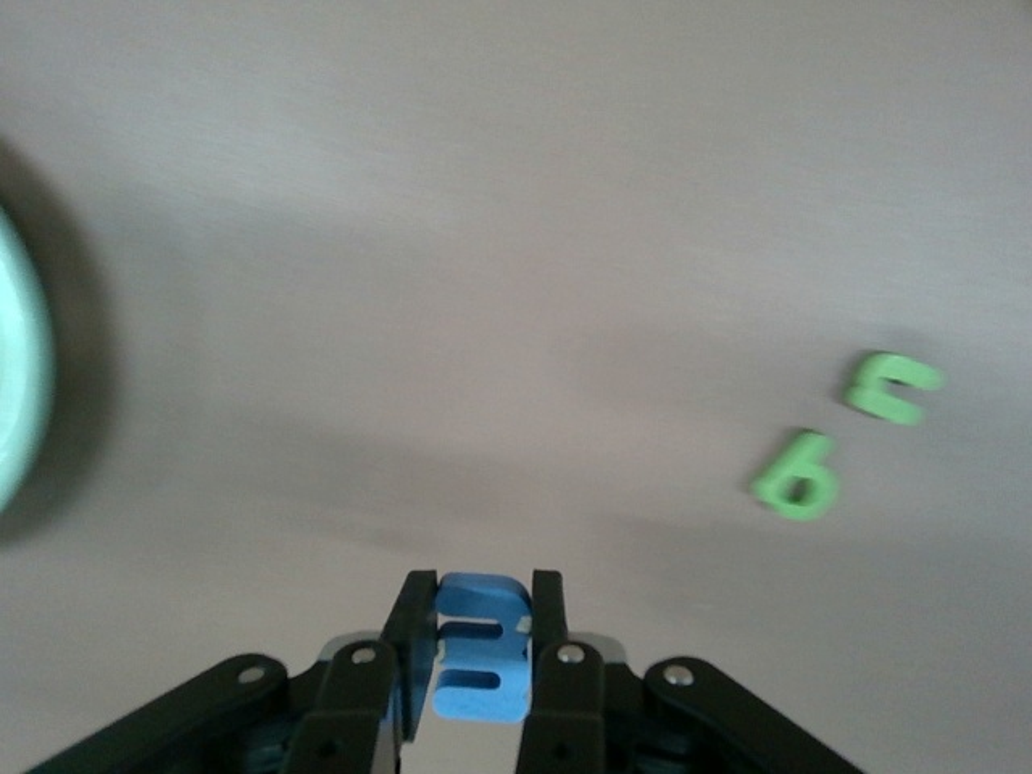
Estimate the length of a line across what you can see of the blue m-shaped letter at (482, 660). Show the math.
Actual size ≈ 3.7 cm
Opposite edges: (481, 721), (485, 574)
Size in the image = √((485 - 481)² + (721 - 574)²) = 147 px
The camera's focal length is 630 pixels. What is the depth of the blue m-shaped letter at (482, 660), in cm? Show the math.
Depth = focal length · actual size / size in the image = 630 · 3.7 / 147 = 15.9 cm
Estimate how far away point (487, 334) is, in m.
0.240
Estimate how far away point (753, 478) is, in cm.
24.4
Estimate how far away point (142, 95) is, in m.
0.231
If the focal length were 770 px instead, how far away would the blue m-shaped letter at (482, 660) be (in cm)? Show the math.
Depth = focal length · actual size / size in the image = 770 · 3.7 / 147 = 19.4 cm
